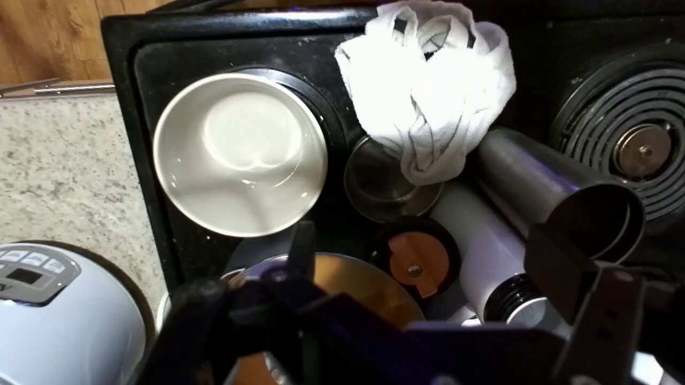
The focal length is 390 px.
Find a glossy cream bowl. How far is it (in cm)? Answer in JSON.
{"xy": [236, 176], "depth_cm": 43.2}
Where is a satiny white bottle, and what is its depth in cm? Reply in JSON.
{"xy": [485, 251], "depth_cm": 33.9}
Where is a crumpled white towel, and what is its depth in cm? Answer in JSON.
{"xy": [425, 91], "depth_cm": 34.6}
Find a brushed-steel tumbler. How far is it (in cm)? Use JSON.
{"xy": [541, 170], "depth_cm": 33.8}
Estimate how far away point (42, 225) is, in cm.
51.4
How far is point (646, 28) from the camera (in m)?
0.422
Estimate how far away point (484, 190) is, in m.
0.419
